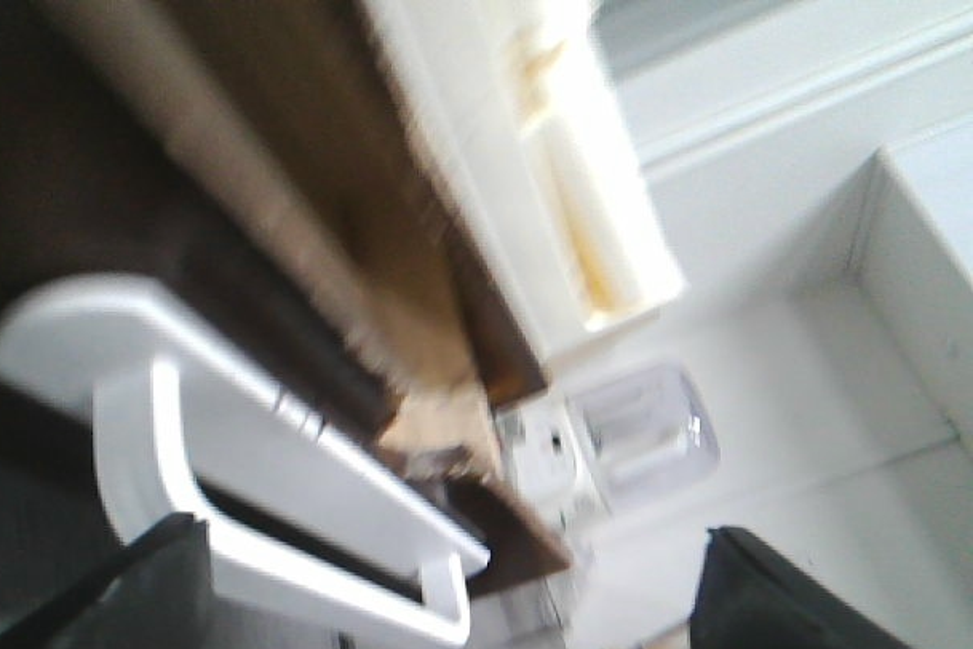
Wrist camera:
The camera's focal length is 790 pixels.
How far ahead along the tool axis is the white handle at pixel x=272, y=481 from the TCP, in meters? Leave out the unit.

0.076

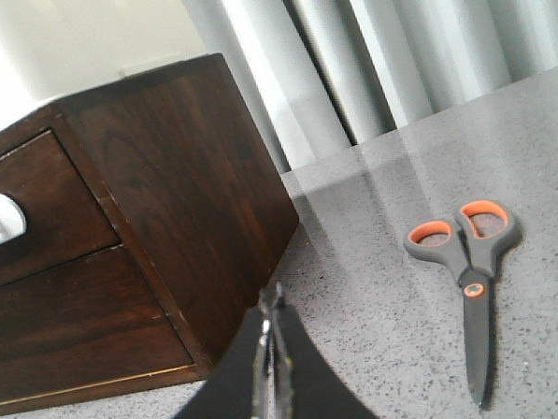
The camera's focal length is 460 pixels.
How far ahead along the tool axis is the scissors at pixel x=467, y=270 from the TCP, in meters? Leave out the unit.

0.161

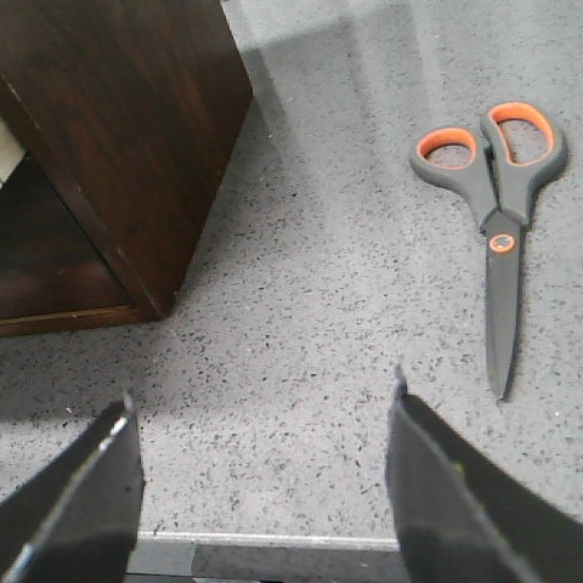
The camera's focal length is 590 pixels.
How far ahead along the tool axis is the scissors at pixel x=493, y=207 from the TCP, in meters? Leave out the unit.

0.189

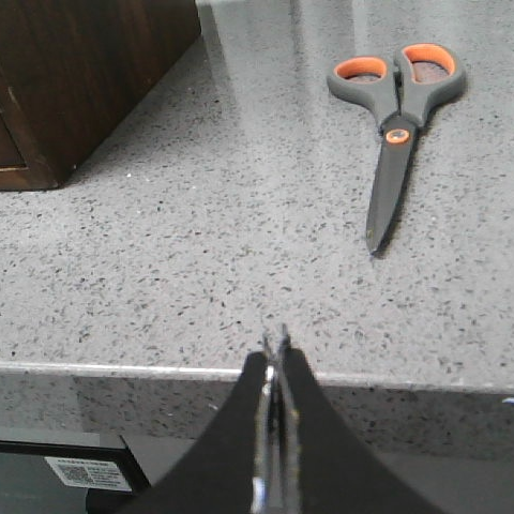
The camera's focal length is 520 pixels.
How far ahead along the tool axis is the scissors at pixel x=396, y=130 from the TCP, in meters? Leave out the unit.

0.168

